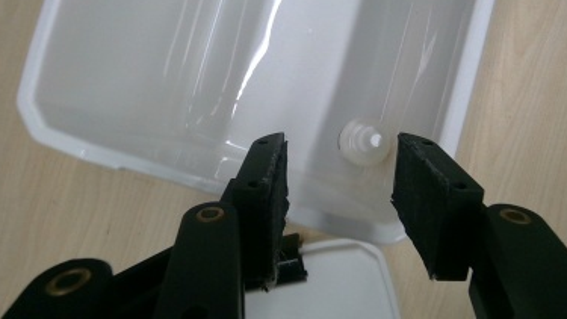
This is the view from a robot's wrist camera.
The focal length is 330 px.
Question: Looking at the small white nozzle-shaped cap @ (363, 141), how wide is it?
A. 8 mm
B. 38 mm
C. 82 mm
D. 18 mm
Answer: B

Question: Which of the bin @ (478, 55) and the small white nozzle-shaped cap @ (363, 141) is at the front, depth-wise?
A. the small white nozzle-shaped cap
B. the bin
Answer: B

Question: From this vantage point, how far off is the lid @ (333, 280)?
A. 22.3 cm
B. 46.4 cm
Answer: A

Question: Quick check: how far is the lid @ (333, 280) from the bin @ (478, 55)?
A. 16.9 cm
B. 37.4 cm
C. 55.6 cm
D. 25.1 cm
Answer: A

